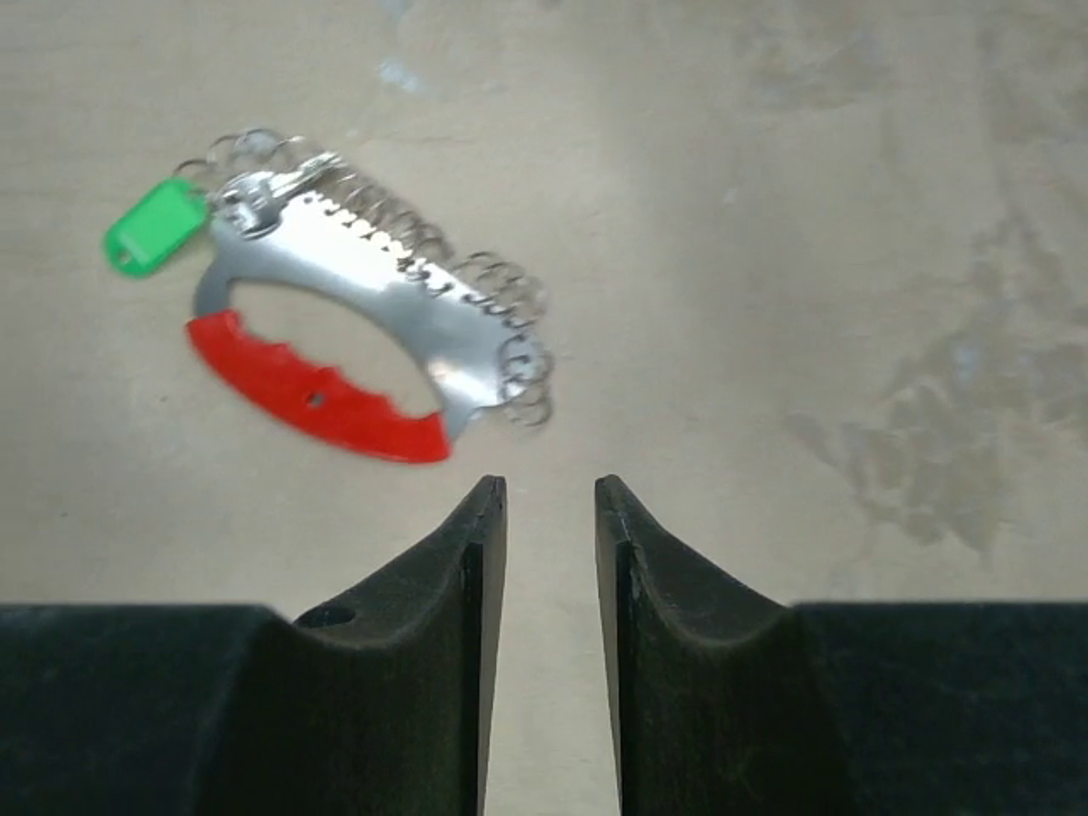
A ruler laid along the green tag would read about 4.7 cm.
The true width of the green tag is 2.4 cm.
